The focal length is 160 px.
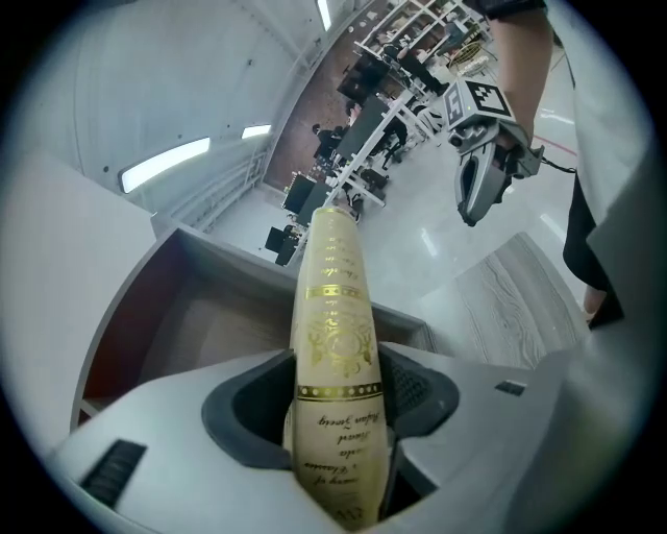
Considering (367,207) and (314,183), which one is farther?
(367,207)

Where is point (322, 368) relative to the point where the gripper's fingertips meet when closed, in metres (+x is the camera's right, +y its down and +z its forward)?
(-0.013, -0.006, -0.045)

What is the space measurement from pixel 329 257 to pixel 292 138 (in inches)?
205.59

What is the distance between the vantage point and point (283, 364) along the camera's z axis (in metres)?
0.074

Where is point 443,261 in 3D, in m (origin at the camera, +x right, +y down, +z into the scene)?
(0.935, -0.046, 1.188)

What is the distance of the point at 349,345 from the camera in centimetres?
7.4

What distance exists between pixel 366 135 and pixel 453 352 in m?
2.238

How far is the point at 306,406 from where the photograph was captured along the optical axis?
61 millimetres

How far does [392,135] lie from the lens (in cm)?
218.6

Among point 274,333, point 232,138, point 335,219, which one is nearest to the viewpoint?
point 335,219

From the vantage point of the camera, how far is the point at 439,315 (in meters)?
0.350

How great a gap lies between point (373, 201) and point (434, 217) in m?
1.511

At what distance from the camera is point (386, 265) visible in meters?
1.826

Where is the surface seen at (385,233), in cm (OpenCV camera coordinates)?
(70.7, -46.3, 209.0)

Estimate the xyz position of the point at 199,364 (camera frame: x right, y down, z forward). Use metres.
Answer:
(-0.226, 0.165, 0.192)

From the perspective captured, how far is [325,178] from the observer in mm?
2173

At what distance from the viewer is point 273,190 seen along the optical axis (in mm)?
4726

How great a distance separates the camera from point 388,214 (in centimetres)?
218.8

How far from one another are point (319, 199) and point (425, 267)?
70.86 inches

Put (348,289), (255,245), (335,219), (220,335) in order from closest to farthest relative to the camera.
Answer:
(348,289) → (335,219) → (220,335) → (255,245)

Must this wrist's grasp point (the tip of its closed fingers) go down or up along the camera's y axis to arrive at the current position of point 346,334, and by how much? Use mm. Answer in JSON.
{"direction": "up", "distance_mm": 19}

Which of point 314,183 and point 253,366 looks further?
point 314,183

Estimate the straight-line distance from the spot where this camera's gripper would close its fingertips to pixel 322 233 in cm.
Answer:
7.9

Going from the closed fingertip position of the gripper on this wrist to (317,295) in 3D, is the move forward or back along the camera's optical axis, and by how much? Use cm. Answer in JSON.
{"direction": "back", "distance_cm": 2.3}

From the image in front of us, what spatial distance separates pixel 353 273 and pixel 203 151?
241.6 centimetres

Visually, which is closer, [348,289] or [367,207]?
[348,289]

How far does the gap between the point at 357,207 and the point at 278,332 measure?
131.32 inches
